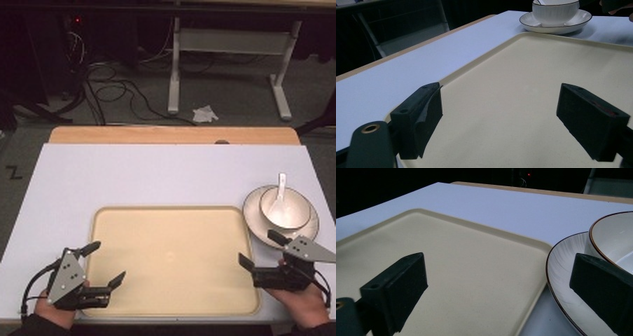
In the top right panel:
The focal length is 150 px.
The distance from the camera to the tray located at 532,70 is 11.0 in.
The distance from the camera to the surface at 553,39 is 14.2 in.
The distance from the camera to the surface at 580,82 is 9.4 in.
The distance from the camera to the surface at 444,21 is 68.8 in.
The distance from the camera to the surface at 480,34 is 18.7 in.
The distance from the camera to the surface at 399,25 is 58.4 in.
